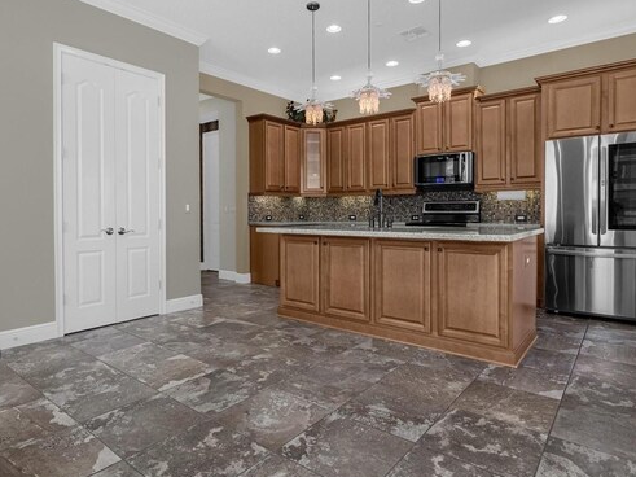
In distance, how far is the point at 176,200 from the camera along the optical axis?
4.72 metres

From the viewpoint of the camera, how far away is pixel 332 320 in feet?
13.6

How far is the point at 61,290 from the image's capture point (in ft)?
12.3

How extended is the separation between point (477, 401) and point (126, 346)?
2.79m

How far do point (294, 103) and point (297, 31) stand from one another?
239 cm

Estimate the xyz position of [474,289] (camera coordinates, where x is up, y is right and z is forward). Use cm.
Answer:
(-40, 121, 327)

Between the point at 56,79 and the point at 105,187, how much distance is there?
3.47 feet

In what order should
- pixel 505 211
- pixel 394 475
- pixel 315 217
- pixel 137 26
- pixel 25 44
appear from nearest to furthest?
pixel 394 475 < pixel 25 44 < pixel 137 26 < pixel 505 211 < pixel 315 217

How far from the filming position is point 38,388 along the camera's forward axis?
2651mm

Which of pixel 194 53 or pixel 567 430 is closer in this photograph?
pixel 567 430

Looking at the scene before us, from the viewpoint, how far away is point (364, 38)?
511 cm

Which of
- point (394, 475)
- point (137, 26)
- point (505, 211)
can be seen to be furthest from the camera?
point (505, 211)

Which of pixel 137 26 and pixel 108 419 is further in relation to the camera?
pixel 137 26

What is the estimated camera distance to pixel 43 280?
363 centimetres

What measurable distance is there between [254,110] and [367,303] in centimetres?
426

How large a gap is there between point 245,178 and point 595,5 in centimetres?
493

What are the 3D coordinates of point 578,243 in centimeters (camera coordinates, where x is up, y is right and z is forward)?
(-5, 276, 453)

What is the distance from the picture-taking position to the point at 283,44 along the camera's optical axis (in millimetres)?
5280

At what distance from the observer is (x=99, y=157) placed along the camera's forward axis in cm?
400

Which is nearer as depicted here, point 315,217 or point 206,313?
point 206,313

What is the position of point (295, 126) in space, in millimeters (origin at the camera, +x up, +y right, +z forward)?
(1932, -389, 7054)

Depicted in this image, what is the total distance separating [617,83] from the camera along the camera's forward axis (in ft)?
14.1

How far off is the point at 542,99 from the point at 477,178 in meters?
1.19
